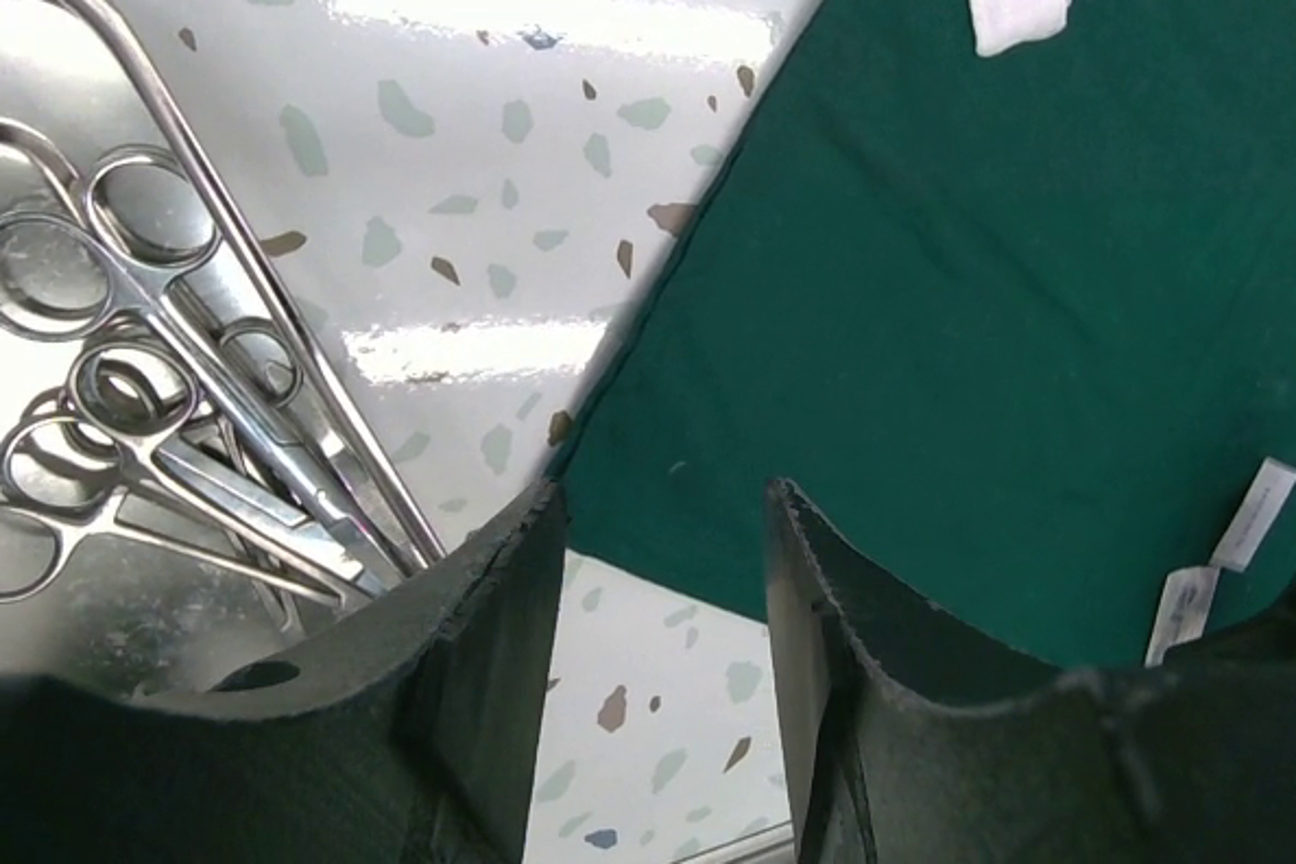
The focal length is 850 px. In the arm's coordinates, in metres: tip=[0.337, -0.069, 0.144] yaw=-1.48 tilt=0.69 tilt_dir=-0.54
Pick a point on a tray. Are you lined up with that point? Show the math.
Tray: at (44, 101)
Spot straight below the gripper: (491, 310)
Error right in the picture ≈ -0.101 m
Error up in the picture ≈ 0.062 m
Picture right, in the arm's axes = (cos(yaw), sin(yaw)) = (cos(-1.48), sin(-1.48)) = (0.091, -0.996)
Picture up, in the arm's axes = (-sin(yaw), cos(yaw)) = (0.996, 0.091)
Move = error right · picture right + error up · picture up = -0.101 · (0.091, -0.996) + 0.062 · (0.996, 0.091) = (0.053, 0.106) m
New position = tip + move = (0.337, -0.069) + (0.053, 0.106) = (0.390, 0.037) m
Length of the move = √(0.053² + 0.106²) = 0.119 m
Lined up (within 0.02 m)? 0.119 ≥ 0.02, so no
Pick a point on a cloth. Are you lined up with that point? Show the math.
Cloth: at (1048, 297)
Spot straight below the gripper: (491, 310)
Error right in the picture ≈ 0.240 m
Error up in the picture ≈ -0.019 m
Picture right, in the arm's axes = (cos(yaw), sin(yaw)) = (cos(-1.48), sin(-1.48)) = (0.091, -0.996)
Picture up, in the arm's axes = (-sin(yaw), cos(yaw)) = (0.996, 0.091)
Move = error right · picture right + error up · picture up = 0.240 · (0.091, -0.996) + (-0.019) · (0.996, 0.091) = (0.003, -0.241) m
New position = tip + move = (0.337, -0.069) + (0.003, -0.241) = (0.340, -0.310) m
Length of the move = √(0.003² + (-0.241)²) = 0.241 m
Lined up (within 0.02 m)? 0.241 ≥ 0.02, so no
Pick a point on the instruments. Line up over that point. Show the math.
Instruments: at (132, 406)
Spot straight below the gripper: (491, 310)
Error right in the picture ≈ -0.096 m
Error up in the picture ≈ -0.014 m
Picture right, in the arm's axes = (cos(yaw), sin(yaw)) = (cos(-1.48), sin(-1.48)) = (0.091, -0.996)
Picture up, in the arm's axes = (-sin(yaw), cos(yaw)) = (0.996, 0.091)
Move = error right · picture right + error up · picture up = -0.096 · (0.091, -0.996) + (-0.014) · (0.996, 0.091) = (-0.023, 0.094) m
New position = tip + move = (0.337, -0.069) + (-0.023, 0.094) = (0.314, 0.025) m
Length of the move = √((-0.023)² + 0.094²) = 0.097 m
Lined up to begin with (within 0.02 m)? 0.097 ≥ 0.02, so no
